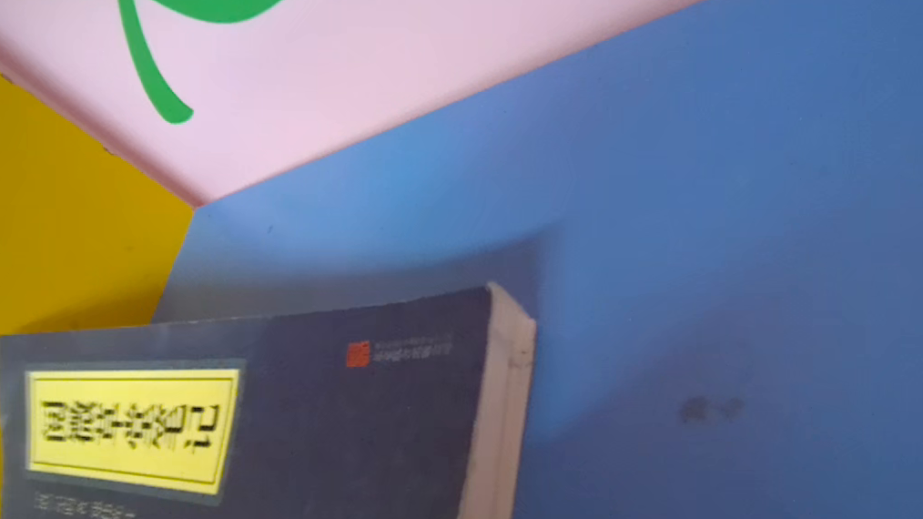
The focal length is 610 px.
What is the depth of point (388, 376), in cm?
11.9
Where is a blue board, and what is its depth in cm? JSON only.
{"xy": [892, 227], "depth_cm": 10.0}
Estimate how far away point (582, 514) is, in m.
0.107
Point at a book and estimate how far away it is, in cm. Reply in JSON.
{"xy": [255, 473], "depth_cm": 13.3}
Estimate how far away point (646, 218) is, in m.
0.125
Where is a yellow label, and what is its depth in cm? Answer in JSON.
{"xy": [139, 428], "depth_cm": 16.3}
